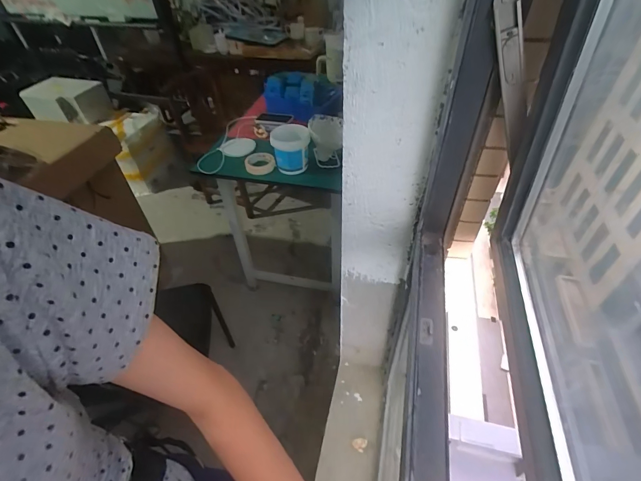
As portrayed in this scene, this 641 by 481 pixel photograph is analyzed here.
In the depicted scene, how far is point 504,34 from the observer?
395 mm

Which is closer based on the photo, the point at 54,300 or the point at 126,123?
the point at 54,300

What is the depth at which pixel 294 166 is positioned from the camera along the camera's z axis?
1211 mm

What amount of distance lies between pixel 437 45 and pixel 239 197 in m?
1.97

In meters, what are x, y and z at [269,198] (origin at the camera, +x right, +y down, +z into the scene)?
(-0.368, -0.299, 2.456)

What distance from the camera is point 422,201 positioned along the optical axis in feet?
2.03

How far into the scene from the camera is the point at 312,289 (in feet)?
5.48

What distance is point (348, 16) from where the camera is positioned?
1.484 ft

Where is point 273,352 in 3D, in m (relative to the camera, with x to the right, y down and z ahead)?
(-0.214, 0.514, 1.570)

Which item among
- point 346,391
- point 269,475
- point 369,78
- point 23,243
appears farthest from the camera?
point 346,391

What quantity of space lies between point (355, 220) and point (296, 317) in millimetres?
1053

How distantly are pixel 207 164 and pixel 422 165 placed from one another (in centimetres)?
99.8

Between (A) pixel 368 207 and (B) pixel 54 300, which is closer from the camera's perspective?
(B) pixel 54 300

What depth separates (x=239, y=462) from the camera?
0.32m

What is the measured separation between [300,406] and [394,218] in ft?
3.27

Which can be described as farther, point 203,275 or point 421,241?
point 203,275

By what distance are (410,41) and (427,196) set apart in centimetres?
24.6

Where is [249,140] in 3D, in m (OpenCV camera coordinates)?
(-0.289, -0.406, 1.390)

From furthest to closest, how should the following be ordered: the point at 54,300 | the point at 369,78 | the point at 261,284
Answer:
the point at 261,284
the point at 369,78
the point at 54,300

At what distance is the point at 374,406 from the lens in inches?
40.55

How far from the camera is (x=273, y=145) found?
45.18 inches

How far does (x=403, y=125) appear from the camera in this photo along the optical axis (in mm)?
533

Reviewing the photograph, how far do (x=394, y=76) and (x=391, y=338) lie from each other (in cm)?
71.4
